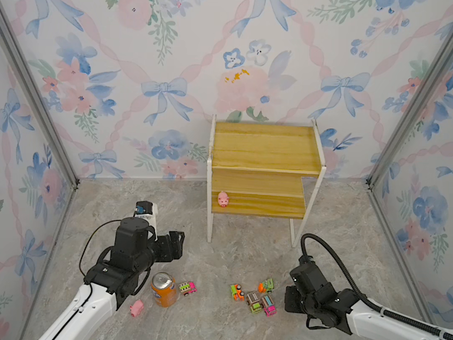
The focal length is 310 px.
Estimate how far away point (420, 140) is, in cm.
100.2
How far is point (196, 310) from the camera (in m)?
0.909
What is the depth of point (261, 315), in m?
0.895
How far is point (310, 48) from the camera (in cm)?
88.9
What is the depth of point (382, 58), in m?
0.910
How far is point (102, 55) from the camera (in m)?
0.899
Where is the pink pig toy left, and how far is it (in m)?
(138, 306), 0.901 m
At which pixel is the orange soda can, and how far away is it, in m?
(163, 289), 0.836 m
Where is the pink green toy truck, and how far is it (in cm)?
(186, 288), 91.7 cm
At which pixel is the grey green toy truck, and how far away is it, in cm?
(255, 302), 88.8 cm
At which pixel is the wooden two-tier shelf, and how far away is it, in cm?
(274, 170), 79.7 cm
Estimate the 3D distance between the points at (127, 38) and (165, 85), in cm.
16.5
